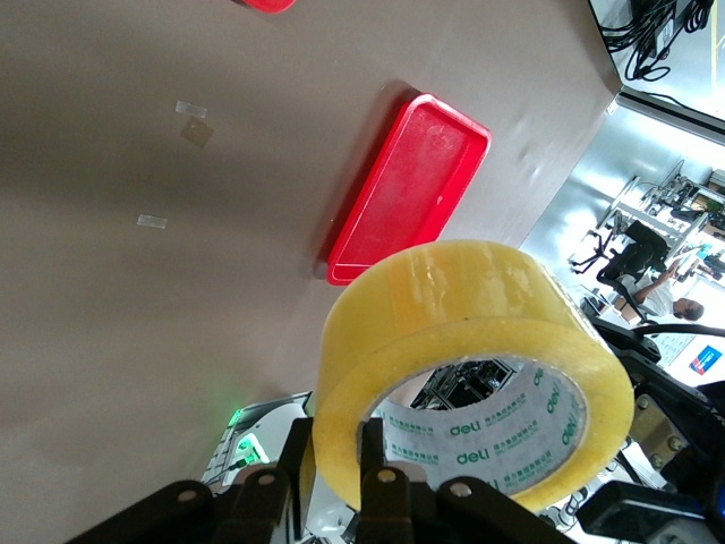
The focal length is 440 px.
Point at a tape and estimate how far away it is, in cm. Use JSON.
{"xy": [444, 303], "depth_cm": 13.1}
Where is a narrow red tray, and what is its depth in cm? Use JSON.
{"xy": [434, 150], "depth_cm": 74.1}
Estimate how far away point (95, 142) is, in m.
0.405
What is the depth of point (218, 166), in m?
0.505
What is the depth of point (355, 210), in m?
0.688
